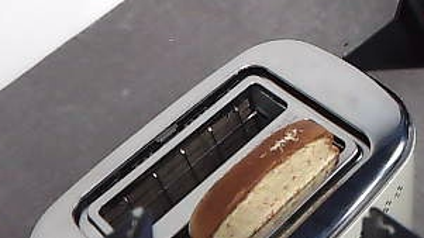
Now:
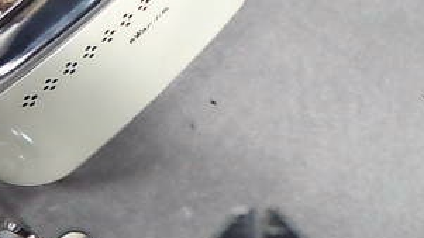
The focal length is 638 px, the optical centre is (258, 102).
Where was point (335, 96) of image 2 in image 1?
out of view
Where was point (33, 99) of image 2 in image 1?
out of view
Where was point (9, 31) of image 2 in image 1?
out of view
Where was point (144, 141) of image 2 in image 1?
out of view
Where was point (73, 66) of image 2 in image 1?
out of view
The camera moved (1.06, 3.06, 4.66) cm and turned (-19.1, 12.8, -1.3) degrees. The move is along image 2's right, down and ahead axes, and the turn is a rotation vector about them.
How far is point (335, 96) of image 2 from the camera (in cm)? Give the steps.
In image 1: out of view, so can't triangulate
Depth ≈ 49.8 cm
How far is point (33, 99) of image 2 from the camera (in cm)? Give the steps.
In image 1: out of view, so can't triangulate
Depth ≈ 33.6 cm
